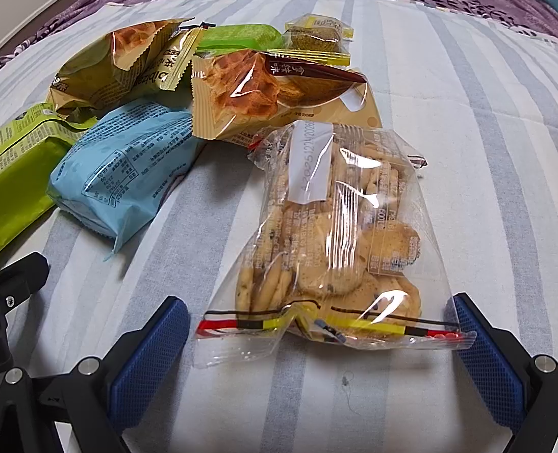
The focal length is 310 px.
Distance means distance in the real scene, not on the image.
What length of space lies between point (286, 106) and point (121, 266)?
0.353 ft

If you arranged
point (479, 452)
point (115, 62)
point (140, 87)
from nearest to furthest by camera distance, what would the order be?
1. point (479, 452)
2. point (115, 62)
3. point (140, 87)

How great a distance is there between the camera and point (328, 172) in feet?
0.319

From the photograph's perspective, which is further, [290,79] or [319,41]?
[319,41]

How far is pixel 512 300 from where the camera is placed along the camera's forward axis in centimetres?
10.1

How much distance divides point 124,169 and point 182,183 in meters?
0.034

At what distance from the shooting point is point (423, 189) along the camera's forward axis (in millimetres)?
136

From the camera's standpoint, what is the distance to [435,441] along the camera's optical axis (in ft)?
0.259

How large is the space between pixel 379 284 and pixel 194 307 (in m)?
0.071

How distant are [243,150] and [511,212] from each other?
14.3 cm

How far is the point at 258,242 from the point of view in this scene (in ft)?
0.293

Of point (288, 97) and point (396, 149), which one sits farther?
point (288, 97)

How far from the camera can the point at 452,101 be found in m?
0.172

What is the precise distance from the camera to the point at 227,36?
19.7 centimetres

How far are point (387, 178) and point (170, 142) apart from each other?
0.101 metres

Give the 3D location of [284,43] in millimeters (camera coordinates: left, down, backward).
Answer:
(-1, -134, -203)

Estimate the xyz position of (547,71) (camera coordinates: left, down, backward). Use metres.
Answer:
(-0.275, -0.161, -0.205)

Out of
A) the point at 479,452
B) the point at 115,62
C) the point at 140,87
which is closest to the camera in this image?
the point at 479,452

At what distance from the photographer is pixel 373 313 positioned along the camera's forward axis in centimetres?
8.4

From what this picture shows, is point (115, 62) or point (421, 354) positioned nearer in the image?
point (421, 354)

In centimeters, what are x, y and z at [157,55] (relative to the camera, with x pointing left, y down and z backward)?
(8.1, -10.7, -17.0)

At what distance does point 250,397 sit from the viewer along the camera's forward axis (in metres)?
0.096

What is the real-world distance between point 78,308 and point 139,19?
447 millimetres
